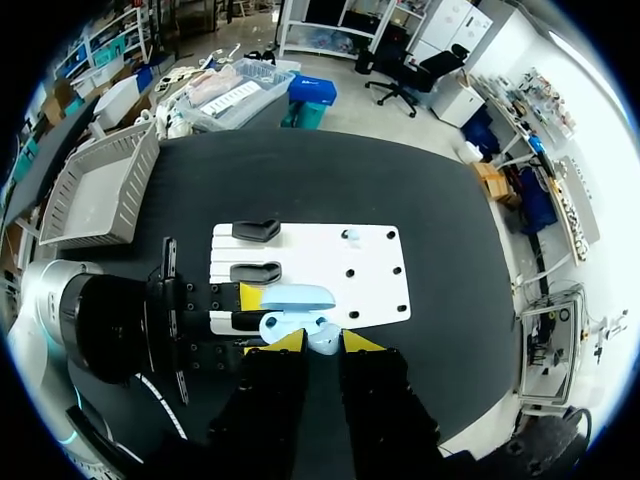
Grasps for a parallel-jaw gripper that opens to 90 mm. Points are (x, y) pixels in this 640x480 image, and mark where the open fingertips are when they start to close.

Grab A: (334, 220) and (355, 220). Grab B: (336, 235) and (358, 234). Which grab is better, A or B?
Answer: B

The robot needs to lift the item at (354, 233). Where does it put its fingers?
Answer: [[335, 243], [361, 231]]

